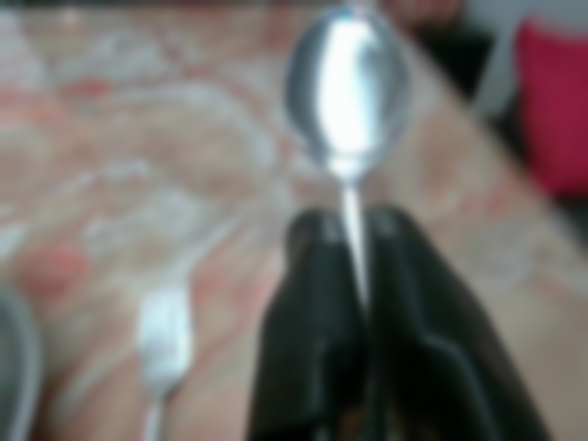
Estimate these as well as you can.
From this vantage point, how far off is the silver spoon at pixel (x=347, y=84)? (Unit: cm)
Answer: 11.6
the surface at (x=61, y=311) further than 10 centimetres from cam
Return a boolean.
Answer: True
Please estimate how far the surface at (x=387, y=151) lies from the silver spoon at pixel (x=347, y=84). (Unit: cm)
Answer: 2.4
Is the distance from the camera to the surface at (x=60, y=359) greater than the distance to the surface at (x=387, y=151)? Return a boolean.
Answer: True
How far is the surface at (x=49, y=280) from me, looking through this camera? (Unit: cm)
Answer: 22.1
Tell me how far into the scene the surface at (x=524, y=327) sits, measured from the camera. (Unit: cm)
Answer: 19.9
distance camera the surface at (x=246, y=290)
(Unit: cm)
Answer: 21.5
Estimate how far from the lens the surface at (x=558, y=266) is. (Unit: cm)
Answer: 22.9
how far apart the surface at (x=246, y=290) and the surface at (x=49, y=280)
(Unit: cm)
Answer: 12.0
